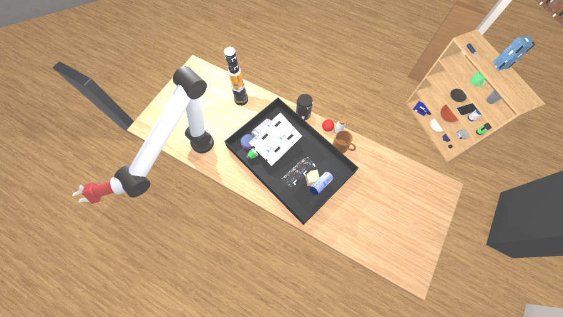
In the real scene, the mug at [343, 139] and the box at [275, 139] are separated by 0.40 m, point to point.
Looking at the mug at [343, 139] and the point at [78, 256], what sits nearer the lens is the mug at [343, 139].
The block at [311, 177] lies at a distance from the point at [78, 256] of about 2.05 m.
